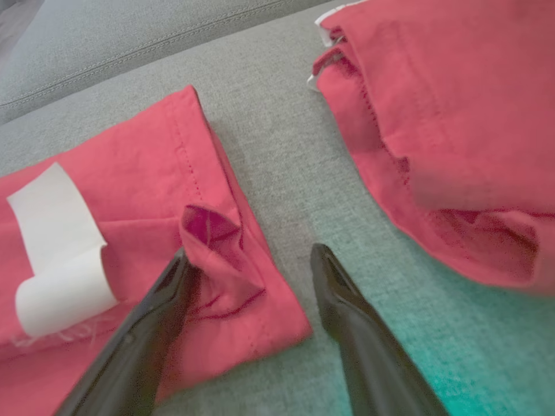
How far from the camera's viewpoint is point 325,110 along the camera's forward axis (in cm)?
14.4

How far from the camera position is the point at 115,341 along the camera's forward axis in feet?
0.204

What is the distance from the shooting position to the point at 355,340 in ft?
0.230

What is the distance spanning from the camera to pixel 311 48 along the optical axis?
191mm

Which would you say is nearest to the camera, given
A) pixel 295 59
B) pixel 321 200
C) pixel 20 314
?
pixel 20 314

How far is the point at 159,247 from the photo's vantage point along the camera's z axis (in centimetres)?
9.7

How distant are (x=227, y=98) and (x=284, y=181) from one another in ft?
0.249

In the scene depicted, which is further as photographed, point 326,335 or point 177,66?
point 177,66

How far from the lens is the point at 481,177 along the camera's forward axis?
8.0cm

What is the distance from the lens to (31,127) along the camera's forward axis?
0.198 m

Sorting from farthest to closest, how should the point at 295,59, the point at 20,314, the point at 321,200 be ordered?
the point at 295,59
the point at 321,200
the point at 20,314

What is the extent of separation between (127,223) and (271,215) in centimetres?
5.3

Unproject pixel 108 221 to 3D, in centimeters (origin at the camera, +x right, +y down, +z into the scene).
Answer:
(-6.0, 0.5, 9.6)

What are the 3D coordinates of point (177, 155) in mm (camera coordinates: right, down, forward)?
(-41, -22, 117)

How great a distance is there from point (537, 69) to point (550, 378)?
89mm

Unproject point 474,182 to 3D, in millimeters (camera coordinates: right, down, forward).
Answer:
(52, -7, 80)

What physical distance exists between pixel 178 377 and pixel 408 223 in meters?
0.085

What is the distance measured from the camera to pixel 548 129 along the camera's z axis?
83mm

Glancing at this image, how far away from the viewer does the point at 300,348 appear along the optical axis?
81mm

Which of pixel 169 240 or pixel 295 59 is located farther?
pixel 295 59

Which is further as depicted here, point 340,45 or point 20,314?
point 340,45

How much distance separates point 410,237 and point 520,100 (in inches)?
1.96

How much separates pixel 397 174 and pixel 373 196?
0.034 feet
